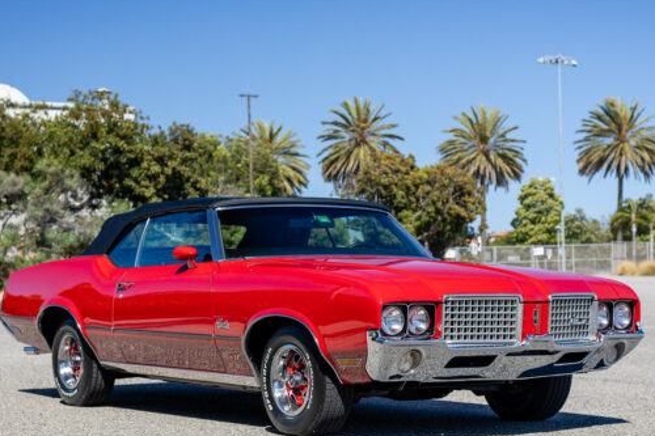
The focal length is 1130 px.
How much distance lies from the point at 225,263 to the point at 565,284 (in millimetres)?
2354

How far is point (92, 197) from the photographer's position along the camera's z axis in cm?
4935

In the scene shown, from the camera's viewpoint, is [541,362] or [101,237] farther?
[101,237]

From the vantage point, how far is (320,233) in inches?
327

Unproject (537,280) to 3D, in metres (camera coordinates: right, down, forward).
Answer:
(1.37, 0.41, 7.33)

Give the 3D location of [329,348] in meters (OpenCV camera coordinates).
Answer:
(0.01, 0.80, 6.89)

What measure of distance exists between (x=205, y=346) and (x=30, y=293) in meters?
2.78

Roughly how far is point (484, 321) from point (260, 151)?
7307 centimetres

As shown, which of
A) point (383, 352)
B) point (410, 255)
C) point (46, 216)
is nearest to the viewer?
point (383, 352)

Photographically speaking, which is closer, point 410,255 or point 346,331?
point 346,331

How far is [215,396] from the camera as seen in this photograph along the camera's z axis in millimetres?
10333

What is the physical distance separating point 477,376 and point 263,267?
1.64 metres

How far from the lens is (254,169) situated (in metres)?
78.1

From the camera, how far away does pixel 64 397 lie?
31.3 feet

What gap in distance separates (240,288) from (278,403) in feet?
2.69

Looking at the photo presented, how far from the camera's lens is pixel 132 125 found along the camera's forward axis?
51782 millimetres

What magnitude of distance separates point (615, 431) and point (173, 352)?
320 cm

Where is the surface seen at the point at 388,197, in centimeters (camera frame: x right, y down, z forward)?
(397, -136, 7354)

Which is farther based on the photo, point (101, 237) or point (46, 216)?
point (46, 216)

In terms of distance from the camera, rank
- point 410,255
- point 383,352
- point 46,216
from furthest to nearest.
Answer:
point 46,216 > point 410,255 > point 383,352

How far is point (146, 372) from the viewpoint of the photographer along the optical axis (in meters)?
8.63

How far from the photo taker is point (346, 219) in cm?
854

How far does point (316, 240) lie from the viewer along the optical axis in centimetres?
826
